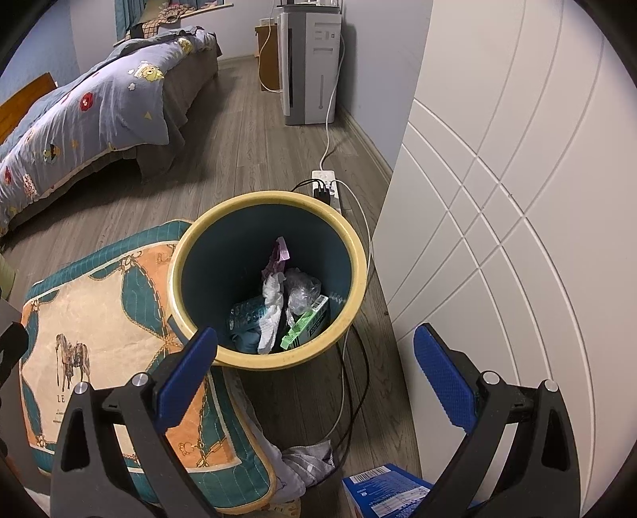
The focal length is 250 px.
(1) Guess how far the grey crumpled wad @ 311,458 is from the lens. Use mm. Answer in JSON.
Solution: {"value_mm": 311}
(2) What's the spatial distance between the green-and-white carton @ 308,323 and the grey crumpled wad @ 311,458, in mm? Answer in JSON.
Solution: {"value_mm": 243}
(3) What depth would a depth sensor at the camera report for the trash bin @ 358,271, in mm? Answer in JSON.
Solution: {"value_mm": 293}
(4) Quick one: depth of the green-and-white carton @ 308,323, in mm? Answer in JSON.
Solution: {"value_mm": 412}
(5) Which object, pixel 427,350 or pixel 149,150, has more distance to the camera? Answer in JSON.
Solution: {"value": "pixel 149,150"}
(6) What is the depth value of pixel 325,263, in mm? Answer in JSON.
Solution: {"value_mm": 414}
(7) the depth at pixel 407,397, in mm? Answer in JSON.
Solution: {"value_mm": 436}
